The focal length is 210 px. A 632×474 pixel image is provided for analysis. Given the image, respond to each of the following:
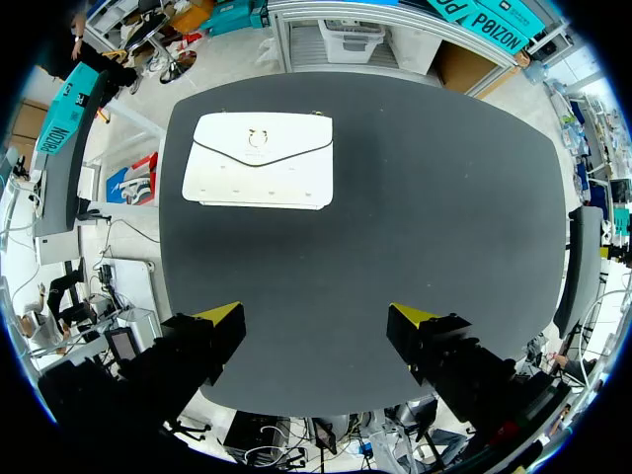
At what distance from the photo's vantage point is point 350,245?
1.054ft

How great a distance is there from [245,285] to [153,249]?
1210 millimetres

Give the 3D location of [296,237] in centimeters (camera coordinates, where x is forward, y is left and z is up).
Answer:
(32.1, 2.9, -0.3)

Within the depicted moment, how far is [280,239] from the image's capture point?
32.1cm

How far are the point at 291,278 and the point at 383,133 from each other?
287 millimetres

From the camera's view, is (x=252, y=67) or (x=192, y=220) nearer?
(x=192, y=220)

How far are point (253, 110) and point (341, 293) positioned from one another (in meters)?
0.351

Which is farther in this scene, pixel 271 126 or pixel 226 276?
pixel 226 276

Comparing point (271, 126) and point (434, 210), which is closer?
point (271, 126)

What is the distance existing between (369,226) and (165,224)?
367mm

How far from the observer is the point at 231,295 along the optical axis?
32.5 cm

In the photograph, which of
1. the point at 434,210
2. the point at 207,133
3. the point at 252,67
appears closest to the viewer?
the point at 207,133

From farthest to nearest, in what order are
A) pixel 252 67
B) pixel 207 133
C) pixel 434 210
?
1. pixel 252 67
2. pixel 434 210
3. pixel 207 133

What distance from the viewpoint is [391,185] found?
31.7 cm

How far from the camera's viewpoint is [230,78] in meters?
1.046

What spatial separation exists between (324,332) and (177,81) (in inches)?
75.74

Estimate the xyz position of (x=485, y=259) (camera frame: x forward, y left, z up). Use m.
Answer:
(0.320, -0.346, -0.049)

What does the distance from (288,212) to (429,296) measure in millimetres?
284

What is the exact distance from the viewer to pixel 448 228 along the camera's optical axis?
31.9 centimetres

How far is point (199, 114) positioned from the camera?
31.3 cm

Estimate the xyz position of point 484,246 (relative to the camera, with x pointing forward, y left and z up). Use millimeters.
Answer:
(320, -340, -22)

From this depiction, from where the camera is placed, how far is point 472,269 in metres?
0.321

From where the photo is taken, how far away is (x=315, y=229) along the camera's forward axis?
321mm
